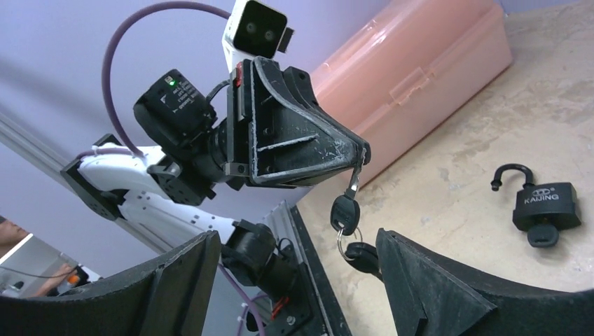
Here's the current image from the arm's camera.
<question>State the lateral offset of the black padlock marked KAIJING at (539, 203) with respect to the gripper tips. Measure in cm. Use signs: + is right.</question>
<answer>26.0</answer>
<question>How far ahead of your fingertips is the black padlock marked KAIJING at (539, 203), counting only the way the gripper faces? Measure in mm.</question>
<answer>117</answer>
